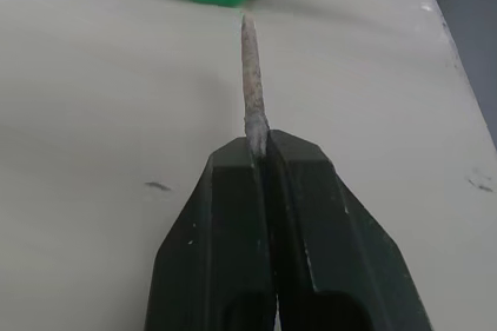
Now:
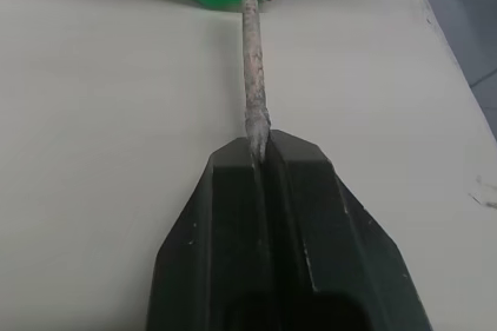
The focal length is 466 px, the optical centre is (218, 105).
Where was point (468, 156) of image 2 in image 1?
[469, 154]
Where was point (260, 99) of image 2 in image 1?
moved
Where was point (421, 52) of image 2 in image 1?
[444, 82]
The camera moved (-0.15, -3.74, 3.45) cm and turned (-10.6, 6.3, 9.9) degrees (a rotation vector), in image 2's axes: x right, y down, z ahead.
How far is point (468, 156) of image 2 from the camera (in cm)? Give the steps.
Same point in image 1: (469, 154)
Lens distortion: small
Corrected for the turn = (469, 154) rotated by (10.6, -6.3, -9.9) degrees = (405, 30)
Parallax in y = 30 - 156 = -126 px
Pixels from centre = 30 - 105 = -75 px
Depth = (focal length × move down - pixels from centre × move ahead) / parallax = (466 × (-3.74) - (-75) × 3.45) / (-126) = (-1742.84 - (-258.75)) / (-126) = -1484.09 / (-126) = 11.8 cm
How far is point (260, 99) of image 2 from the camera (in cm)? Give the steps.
Same point in image 1: it moved, so can't triangulate
Depth ≈ 10.4 cm
